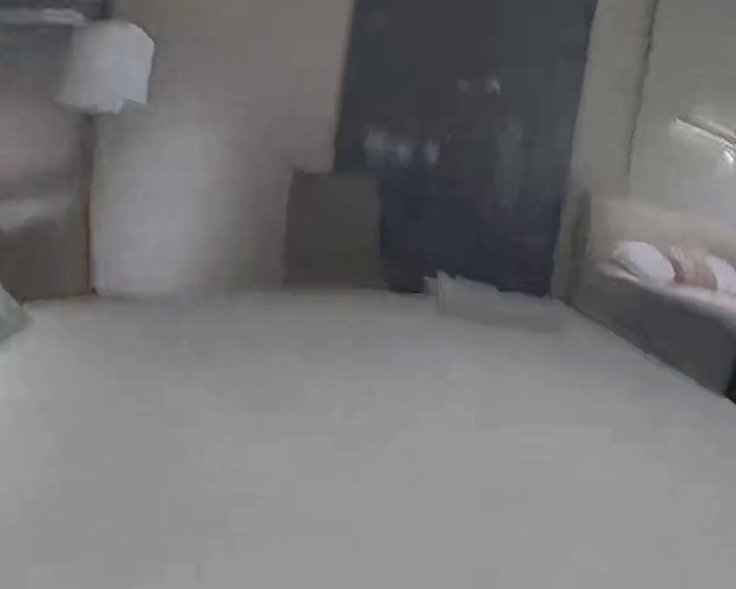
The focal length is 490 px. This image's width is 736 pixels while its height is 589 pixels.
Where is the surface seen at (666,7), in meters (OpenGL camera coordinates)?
(1.819, 2.157, -2.699)

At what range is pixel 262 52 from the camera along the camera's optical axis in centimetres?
257.1

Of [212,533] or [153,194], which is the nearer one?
[212,533]

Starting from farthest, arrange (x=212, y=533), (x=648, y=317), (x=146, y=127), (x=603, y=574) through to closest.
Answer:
(x=146, y=127) > (x=648, y=317) > (x=212, y=533) > (x=603, y=574)

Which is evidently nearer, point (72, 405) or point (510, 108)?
point (72, 405)

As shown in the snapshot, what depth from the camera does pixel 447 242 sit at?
116.78 inches

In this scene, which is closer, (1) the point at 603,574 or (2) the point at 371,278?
(1) the point at 603,574

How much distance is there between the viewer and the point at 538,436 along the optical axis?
1.914ft

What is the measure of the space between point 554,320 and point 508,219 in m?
1.980

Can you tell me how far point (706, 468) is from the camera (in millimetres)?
503

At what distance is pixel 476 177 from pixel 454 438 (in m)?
2.542

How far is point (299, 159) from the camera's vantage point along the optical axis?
272.2cm

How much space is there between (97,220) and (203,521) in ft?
8.582

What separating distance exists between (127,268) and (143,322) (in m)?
1.793

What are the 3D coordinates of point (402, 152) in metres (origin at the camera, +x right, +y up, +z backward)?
(0.164, 0.821, -2.811)

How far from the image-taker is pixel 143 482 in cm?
46.9

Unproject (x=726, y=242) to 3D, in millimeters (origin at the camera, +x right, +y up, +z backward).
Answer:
(2485, 519, -2901)

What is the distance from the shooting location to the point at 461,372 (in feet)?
2.630

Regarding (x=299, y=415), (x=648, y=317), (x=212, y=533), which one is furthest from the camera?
(x=648, y=317)

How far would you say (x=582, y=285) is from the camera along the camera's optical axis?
115.05 inches

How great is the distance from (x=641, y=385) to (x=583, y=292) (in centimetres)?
229.5

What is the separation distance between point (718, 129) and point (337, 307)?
3.339 m

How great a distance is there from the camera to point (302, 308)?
1163 mm
